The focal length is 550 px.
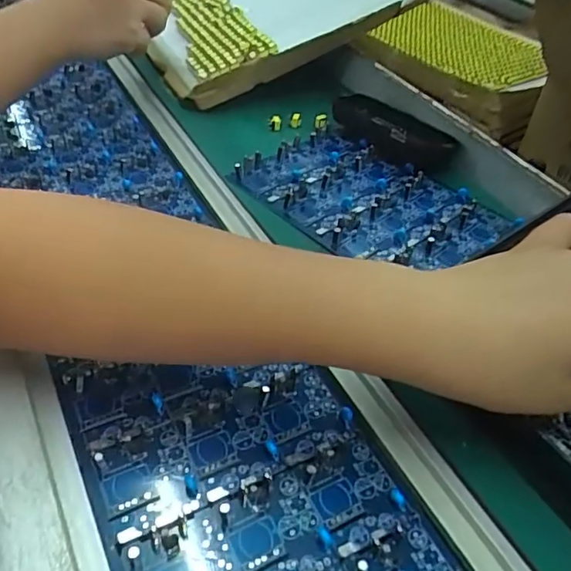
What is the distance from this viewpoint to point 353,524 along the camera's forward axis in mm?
253

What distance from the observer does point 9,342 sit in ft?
0.828

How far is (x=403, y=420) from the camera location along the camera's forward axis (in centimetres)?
27.9

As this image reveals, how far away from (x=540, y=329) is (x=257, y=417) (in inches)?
5.78

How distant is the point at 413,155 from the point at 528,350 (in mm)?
256

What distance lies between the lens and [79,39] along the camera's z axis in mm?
420

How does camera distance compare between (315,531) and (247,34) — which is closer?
(315,531)

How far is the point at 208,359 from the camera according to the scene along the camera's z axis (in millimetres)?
259

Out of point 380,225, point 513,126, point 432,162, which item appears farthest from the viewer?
point 513,126

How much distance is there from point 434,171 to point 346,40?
0.515ft

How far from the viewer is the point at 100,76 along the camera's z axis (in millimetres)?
536

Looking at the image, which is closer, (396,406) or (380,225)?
(396,406)

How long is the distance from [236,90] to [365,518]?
1.222 feet

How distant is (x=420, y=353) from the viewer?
22.9cm

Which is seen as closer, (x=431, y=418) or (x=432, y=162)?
(x=431, y=418)

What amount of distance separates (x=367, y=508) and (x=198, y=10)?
0.526 meters

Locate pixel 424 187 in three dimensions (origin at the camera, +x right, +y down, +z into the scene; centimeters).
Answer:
(10.7, -7.6, 42.0)

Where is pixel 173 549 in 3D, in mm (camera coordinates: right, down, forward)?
(-49, 116, 240)

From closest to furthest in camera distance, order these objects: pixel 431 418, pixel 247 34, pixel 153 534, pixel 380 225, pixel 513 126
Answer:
1. pixel 153 534
2. pixel 431 418
3. pixel 380 225
4. pixel 247 34
5. pixel 513 126

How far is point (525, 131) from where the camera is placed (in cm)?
64.6

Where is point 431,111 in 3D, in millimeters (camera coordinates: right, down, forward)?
(120, -143, 448)

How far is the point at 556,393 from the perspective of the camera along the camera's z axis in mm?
229

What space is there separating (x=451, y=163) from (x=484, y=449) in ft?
0.787
